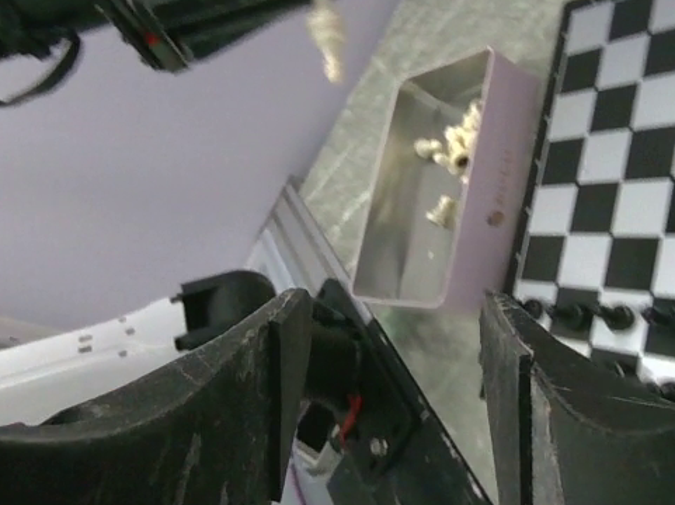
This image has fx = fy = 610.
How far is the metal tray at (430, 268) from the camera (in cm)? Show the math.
Physical size ≈ 20.0 cm
Edge pixels: (422, 307), (479, 51)
Size in pixels = √((479 - 422)² + (307 - 51)²) = 262 px
Depth = focal length · physical size / size in pixels = 610 · 20.0 / 262 = 46.6 cm
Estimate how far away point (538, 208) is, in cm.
39.6
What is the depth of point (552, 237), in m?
0.379
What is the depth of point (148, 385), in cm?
8.8
